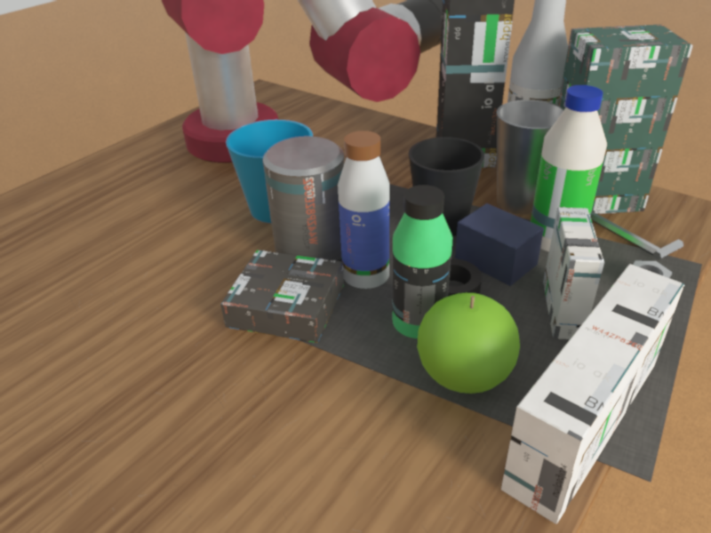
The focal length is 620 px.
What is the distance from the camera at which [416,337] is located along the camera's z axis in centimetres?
52.4

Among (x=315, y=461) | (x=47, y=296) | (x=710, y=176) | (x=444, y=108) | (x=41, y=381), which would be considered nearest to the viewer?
(x=315, y=461)

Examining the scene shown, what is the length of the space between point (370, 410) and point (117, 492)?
18.3 cm

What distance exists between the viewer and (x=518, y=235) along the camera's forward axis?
0.564 m

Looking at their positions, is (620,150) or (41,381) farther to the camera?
(620,150)

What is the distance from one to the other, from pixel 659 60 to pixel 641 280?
0.809 feet

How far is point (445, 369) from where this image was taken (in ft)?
1.452

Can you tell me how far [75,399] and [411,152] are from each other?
1.228 ft

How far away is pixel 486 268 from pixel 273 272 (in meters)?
0.200

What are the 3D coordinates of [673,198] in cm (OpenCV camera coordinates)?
(35.3, -7.6, 69.0)

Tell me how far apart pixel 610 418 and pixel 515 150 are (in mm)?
313

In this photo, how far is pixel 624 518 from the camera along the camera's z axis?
47.89 inches

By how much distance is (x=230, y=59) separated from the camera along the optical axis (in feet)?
2.427

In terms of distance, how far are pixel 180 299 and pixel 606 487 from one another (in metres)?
1.057

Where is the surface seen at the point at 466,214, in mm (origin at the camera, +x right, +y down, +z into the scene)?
(113, -53, 632)

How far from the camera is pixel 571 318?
19.84 inches

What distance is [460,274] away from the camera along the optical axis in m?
0.578

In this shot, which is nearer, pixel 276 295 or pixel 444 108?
pixel 276 295

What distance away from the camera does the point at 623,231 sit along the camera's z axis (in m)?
0.627

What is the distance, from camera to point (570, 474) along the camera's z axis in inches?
14.07

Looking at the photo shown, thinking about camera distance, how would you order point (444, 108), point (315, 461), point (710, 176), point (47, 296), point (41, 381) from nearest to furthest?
point (315, 461) < point (41, 381) < point (47, 296) < point (444, 108) < point (710, 176)

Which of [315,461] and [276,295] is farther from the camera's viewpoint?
[276,295]

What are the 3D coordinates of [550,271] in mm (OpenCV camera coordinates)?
(171, 4, 546)
